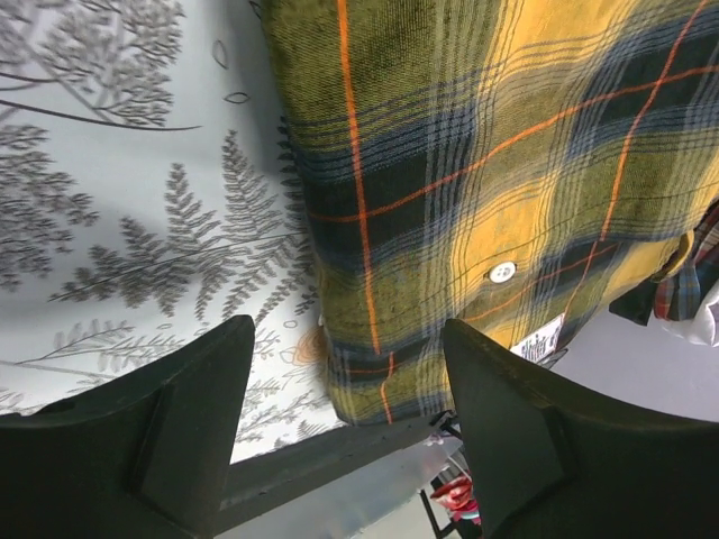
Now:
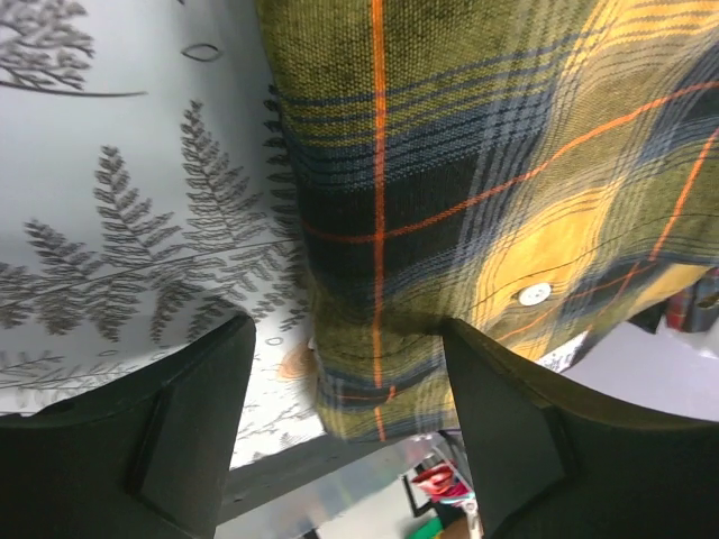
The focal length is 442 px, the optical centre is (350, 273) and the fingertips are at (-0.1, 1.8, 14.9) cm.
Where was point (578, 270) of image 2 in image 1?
[536, 249]
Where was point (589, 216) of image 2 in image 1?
[535, 202]
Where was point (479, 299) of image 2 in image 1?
[454, 276]
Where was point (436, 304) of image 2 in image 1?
[418, 279]
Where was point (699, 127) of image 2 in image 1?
[615, 127]
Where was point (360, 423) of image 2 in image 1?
[368, 405]
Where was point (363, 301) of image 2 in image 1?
[356, 270]
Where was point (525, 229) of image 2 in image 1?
[481, 214]
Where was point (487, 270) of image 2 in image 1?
[456, 249]
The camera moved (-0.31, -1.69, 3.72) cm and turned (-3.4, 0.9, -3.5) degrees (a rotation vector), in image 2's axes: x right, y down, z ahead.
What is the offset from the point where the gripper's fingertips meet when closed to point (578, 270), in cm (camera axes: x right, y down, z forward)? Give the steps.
Match in image 1: (536, 249)
Lens distortion: small
Without the rotation = (536, 249) rotated by (3.4, -0.9, 3.5) degrees = (531, 234)
Shift in x = 531 - 578 = -47 px
Pixels from centre = 531 - 350 = 181 px
Depth = (focal length × move right - pixels from centre × move ahead) / shift = (442 × (-0.31) - 181 × 3.72) / (-47) = (-137.02 - 673.32) / (-47) = -810.34 / (-47) = 17.2 cm
Right of the camera = (x - centre x) × depth / focal length = (578 - 350) × 17.2 / 442 = 8.9 cm
Down from the camera = (y - centre y) × depth / focal length = (270 - 273) × 17.2 / 442 = -0.1 cm
Offset = (right, down, depth) - fingertips = (8.9, -0.1, 17.2) - (-0.1, 1.8, 14.9) = (9.0, -1.9, 2.3) cm
Between the fingers? no
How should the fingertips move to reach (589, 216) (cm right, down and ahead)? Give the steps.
Match in image 1: (535, 202)
Lens distortion: small
Without the rotation = (535, 202) rotated by (3.4, -0.9, 3.5) degrees = (534, 187)
Shift in x = 534 - 589 = -55 px
Pixels from centre = 534 - 350 = 184 px
Depth = (focal length × move right - pixels from centre × move ahead) / shift = (442 × (-0.31) - 184 × 3.72) / (-55) = (-137.02 - 684.48) / (-55) = -821.5 / (-55) = 14.9 cm
Right of the camera = (x - centre x) × depth / focal length = (589 - 350) × 14.9 / 442 = 8.1 cm
Down from the camera = (y - centre y) × depth / focal length = (216 - 273) × 14.9 / 442 = -1.9 cm
Offset = (right, down, depth) - fingertips = (8.1, -1.9, 14.9) - (-0.1, 1.8, 14.9) = (8.2, -3.7, 0.0) cm
Between the fingers? no
